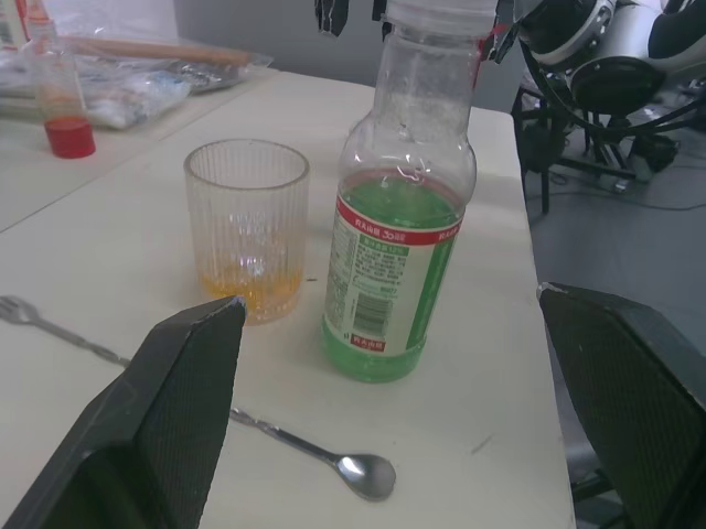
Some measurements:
Query: depth of the spot at pixel <325, 342> relative to the spot at pixel <691, 351>, how much more
[a] 18.8 centimeters [b] 35.3 centimeters [c] 10.0 centimeters [d] 66.5 centimeters
Result: [a] 18.8 centimeters
Query: depth of the spot at pixel <270, 155> relative to the spot at pixel <394, 446>, how much more
[a] 6.0 centimeters [b] 9.1 centimeters
Result: [a] 6.0 centimeters
Query: Looking at this photo, what's the depth of the spot at pixel <298, 203>?
[a] 24.2 centimeters [b] 12.4 centimeters
Result: [a] 24.2 centimeters
Query: What distance is the spot at pixel <487, 402> from the camera at?
[a] 37.5 centimeters [b] 59.2 centimeters [c] 23.8 centimeters
Result: [c] 23.8 centimeters
Query: Is the spot at pixel <237, 414> less than 37 centimeters from the camera?
[a] No [b] Yes
Result: [b] Yes
Query: Say how far the spot at pixel <487, 402> is from the spot at pixel <298, 203>.
[a] 45.0 centimeters [b] 21.8 centimeters [c] 15.1 centimeters [d] 31.3 centimeters
Result: [c] 15.1 centimeters
